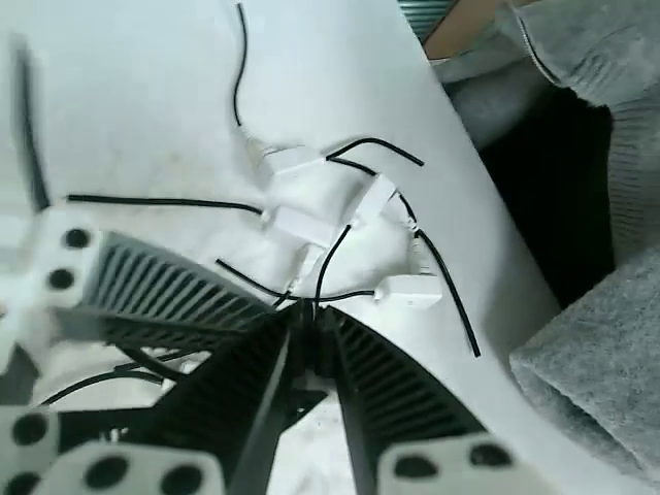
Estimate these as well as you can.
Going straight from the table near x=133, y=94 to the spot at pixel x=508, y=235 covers 0.34 m.
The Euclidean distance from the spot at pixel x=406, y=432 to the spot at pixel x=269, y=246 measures 0.27 m.
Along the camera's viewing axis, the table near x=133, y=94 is 0.33 m out.
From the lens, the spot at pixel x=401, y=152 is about 0.42 m away.
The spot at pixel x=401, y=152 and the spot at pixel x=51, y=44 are 0.28 m apart.
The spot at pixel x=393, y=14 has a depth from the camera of 0.46 m.
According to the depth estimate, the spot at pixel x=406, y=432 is 0.08 m from the camera.
